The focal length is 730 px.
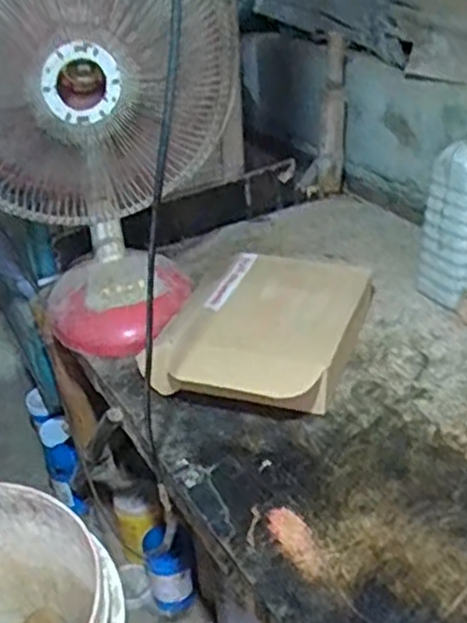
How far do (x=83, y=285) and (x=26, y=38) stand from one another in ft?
1.19

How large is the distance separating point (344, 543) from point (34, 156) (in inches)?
22.50

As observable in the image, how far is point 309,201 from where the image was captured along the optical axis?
1482 millimetres

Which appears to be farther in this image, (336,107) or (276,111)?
(276,111)

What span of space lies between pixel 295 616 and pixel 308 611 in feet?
0.05

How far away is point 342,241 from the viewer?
1.34 meters

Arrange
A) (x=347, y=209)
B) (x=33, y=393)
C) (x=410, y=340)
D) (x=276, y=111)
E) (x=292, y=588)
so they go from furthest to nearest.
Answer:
(x=276, y=111), (x=33, y=393), (x=347, y=209), (x=410, y=340), (x=292, y=588)

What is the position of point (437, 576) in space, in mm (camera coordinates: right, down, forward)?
(191, 248, 688)

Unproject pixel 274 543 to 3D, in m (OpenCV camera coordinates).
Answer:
(0.041, 0.233, 0.727)

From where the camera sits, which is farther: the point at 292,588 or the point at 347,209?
the point at 347,209

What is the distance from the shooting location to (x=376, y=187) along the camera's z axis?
4.962 feet

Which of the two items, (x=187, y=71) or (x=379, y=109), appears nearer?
(x=187, y=71)

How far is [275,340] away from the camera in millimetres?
925

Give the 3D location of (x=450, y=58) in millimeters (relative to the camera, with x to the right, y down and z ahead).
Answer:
(362, -422, 1279)

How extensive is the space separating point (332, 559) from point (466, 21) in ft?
3.00

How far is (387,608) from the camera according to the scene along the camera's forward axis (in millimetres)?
658

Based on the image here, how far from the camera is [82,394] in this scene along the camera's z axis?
1.24 metres

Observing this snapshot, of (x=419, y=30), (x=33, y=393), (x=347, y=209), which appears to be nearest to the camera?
(x=419, y=30)

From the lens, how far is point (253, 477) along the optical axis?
2.686 feet

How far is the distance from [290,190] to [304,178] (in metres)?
0.04

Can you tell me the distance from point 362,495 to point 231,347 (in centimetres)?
24.5

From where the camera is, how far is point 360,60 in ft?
4.83

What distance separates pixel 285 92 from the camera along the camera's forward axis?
1819mm
